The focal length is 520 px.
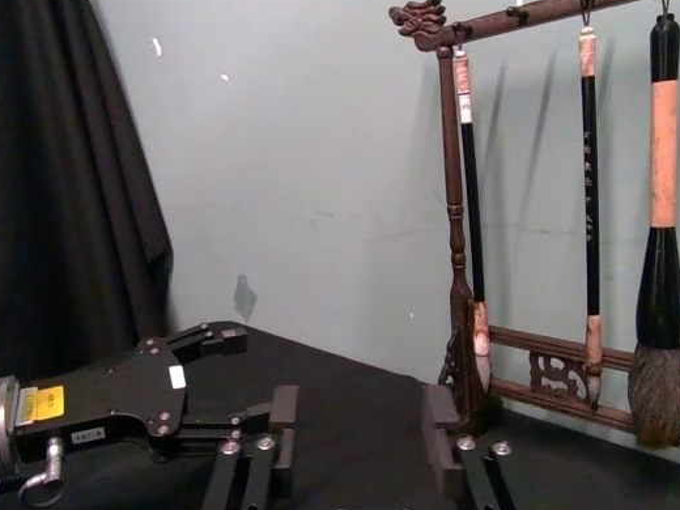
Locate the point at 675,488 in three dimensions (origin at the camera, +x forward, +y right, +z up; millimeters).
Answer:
(360, 234, -163)

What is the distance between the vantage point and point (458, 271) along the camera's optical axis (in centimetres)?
41.1

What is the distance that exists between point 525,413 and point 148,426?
329mm

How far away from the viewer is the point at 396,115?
0.508 meters

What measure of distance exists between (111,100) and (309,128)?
465 millimetres

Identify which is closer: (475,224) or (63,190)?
(475,224)

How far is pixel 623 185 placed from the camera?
369 mm

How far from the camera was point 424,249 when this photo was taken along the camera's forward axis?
525 millimetres

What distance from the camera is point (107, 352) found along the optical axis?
2.925ft

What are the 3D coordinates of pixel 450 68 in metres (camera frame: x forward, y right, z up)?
(0.364, 0.079, 0.133)

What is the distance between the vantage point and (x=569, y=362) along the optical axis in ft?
1.214

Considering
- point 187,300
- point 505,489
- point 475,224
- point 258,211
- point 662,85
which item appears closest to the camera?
point 505,489

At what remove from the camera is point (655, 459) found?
0.391m

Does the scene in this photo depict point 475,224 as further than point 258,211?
No

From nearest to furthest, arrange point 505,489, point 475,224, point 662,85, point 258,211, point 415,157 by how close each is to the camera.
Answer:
point 505,489, point 662,85, point 475,224, point 415,157, point 258,211

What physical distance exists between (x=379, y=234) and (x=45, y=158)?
60.0 centimetres

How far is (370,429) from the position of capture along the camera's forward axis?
19.09 inches

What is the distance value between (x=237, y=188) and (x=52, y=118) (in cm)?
34.8

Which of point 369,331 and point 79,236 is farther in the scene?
point 79,236

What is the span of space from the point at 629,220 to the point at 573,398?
13.6 centimetres

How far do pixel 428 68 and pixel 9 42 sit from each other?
0.701m

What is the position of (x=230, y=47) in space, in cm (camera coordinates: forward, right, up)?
(67.4, -14.5, 27.5)

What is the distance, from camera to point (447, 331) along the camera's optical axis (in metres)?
0.525
